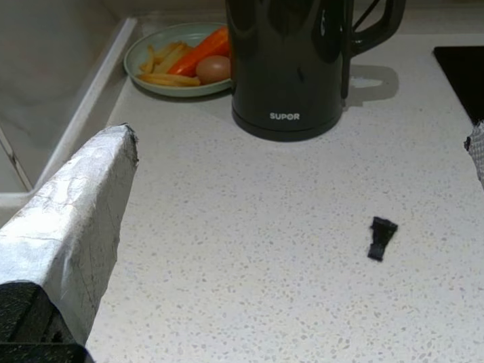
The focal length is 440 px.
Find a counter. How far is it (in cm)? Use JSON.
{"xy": [250, 290], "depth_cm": 37.8}
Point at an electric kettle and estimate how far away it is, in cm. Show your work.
Location: (285, 25)
Edge pixels: (227, 25), (398, 25)
Size in the image = 398 - 227 = 171 px
True size: about 18.6 cm
Depth = focal length * true size / size in the image = 440 * 18.6 / 171 = 47.9 cm
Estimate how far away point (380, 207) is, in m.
0.44
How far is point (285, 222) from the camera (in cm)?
43.4
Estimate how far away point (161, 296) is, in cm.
37.6
